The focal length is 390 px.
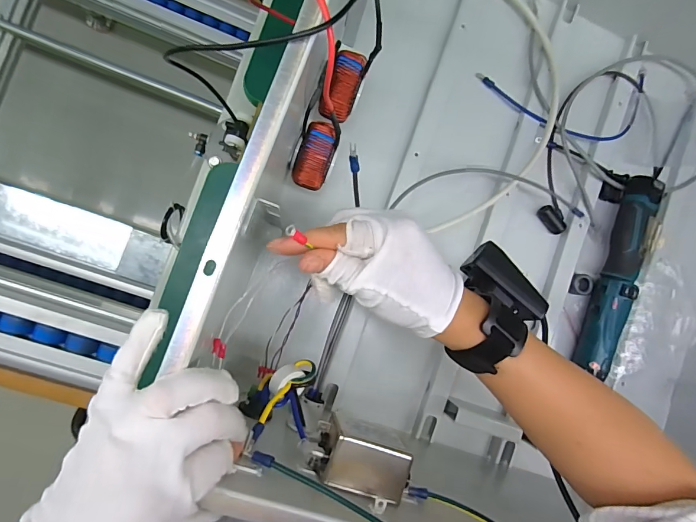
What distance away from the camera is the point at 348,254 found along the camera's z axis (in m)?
0.251

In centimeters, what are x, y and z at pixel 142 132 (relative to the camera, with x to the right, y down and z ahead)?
(-76.1, -47.5, 144.1)

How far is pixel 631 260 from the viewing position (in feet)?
1.628

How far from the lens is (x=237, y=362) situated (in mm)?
450

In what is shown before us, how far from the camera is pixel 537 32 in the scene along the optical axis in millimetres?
525

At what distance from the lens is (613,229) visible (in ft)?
1.715

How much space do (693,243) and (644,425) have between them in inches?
17.21

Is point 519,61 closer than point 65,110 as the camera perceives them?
Yes

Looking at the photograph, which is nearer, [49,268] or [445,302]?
[445,302]

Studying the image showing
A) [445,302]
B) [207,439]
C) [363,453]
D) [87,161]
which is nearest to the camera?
[207,439]

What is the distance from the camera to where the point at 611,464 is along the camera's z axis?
265 mm

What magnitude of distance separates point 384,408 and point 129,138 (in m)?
1.439

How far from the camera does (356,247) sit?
24.8 cm

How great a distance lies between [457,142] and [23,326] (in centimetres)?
58.6

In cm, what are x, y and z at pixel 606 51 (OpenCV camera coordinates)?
(35.4, -28.7, 53.4)

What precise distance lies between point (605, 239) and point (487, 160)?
19.8 cm

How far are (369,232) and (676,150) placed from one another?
23.12 inches

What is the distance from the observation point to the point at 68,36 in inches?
49.08

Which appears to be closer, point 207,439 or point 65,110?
point 207,439

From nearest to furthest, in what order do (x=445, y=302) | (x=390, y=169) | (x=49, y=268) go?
(x=445, y=302) < (x=390, y=169) < (x=49, y=268)

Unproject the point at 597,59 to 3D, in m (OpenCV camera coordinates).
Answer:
(0.335, -0.270, 0.524)

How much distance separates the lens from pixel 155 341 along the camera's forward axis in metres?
0.237

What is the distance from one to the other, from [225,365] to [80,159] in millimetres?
1422
